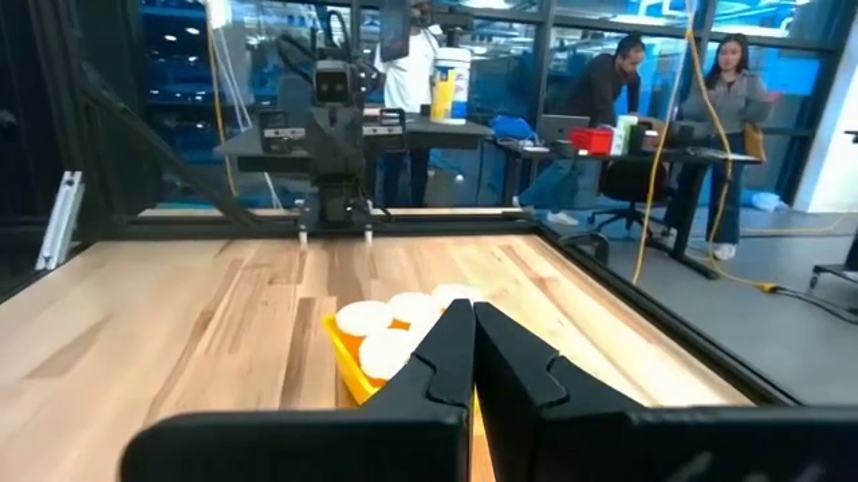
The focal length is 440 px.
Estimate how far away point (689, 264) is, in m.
3.063
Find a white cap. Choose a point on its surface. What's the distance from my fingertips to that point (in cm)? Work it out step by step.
Where the fingertips would meet: pixel (479, 317), depth ≈ 10.9 cm
White cap: pixel (365, 316), depth ≈ 35.7 cm
Ahead = object depth - fingertip depth = 35.7 - 10.9 = 24.8 cm
Right of the fingertips ≈ -6.9 cm
Down from the fingertips ≈ 4.2 cm
Straight-line distance = √(ahead² + right² + down²) = √(24.8² + (-6.9)² + 4.2²) = 26.1 cm
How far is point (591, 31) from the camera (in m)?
3.557
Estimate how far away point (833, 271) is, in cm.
283.7
